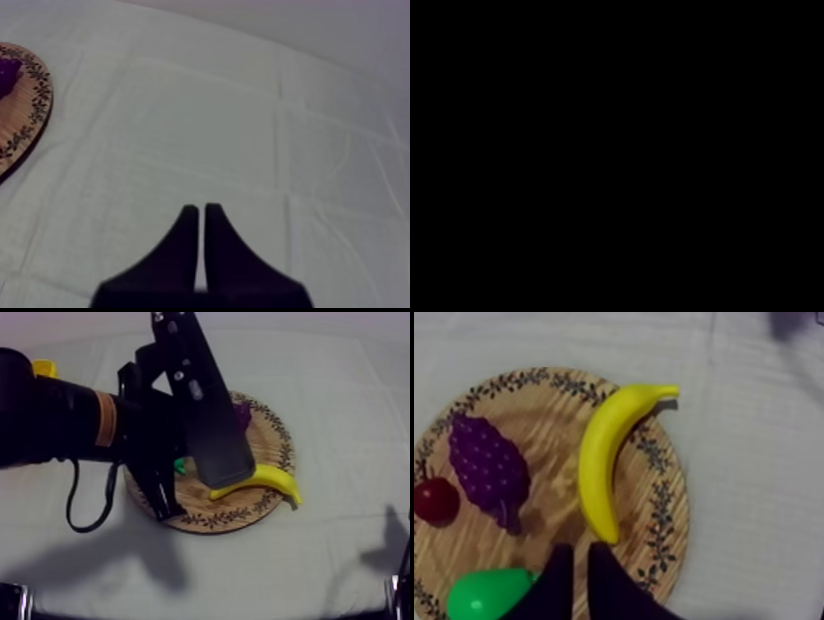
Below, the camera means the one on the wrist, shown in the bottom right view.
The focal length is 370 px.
Query: At what distance from the camera does the yellow banana at 603,458 appear? Tell me briefly.
Result: 33.3 centimetres from the camera.
Query: For my lab report, what is the width of the purple grapes at 490,468? Tell me briefly.
Result: Around 7.2 centimetres, I'd say.
Query: If I drew a straight line from the purple grapes at 490,468 to the green pear at 490,597, how long would it be? Tell me briefly.
Result: Approximately 11.9 centimetres.
